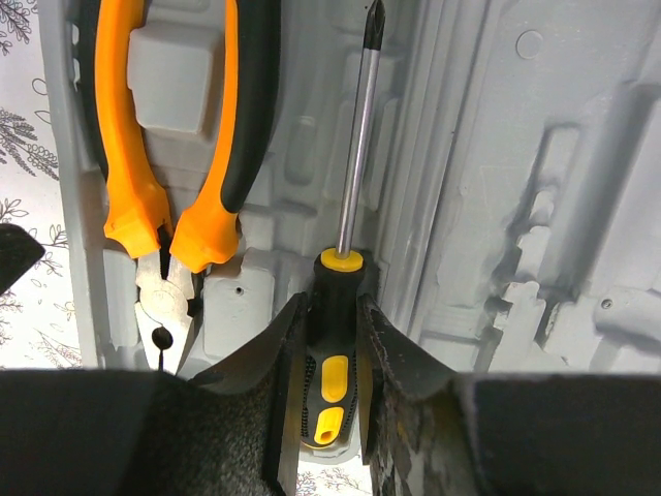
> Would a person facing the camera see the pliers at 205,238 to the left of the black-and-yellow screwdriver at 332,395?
No.
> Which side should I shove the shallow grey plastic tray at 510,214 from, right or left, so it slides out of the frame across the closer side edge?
Left.
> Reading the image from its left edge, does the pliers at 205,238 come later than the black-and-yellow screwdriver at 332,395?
No.
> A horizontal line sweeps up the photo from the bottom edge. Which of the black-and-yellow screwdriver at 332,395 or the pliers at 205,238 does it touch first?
The black-and-yellow screwdriver.
